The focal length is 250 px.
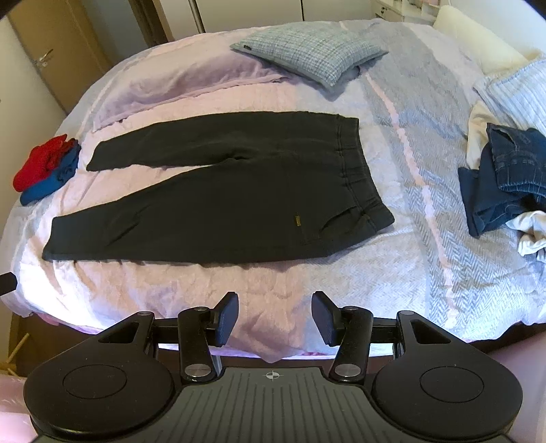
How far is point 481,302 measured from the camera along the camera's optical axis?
1.025ft

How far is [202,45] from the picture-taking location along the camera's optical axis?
766 mm

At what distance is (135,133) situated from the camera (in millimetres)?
699

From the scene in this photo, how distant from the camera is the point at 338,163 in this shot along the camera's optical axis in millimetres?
493

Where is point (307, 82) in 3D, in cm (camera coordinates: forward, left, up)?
(66.3, -11.7, 46.5)

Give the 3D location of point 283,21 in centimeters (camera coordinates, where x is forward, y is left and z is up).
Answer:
(139.2, -11.0, 160.1)

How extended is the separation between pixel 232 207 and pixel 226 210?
0.045ft

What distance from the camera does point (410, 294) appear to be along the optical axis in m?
0.351

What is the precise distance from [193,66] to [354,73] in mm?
535

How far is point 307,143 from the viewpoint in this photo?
540mm

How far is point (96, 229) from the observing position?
51.5 cm

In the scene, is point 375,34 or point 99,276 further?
point 375,34

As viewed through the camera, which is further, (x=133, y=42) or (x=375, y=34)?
(x=133, y=42)

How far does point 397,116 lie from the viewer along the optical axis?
0.546 metres

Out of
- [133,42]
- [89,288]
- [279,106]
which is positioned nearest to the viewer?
[89,288]

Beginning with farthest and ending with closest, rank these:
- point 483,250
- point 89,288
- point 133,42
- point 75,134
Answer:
point 133,42 → point 75,134 → point 89,288 → point 483,250

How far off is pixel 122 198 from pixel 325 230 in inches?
18.55

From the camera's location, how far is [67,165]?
0.670 m

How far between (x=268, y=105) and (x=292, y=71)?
16.9cm

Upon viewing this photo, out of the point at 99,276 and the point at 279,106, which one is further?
the point at 279,106

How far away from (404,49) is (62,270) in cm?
131.0

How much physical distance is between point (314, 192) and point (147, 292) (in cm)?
36.5

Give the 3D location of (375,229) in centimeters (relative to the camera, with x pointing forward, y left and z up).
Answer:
(40.3, -18.0, 1.1)
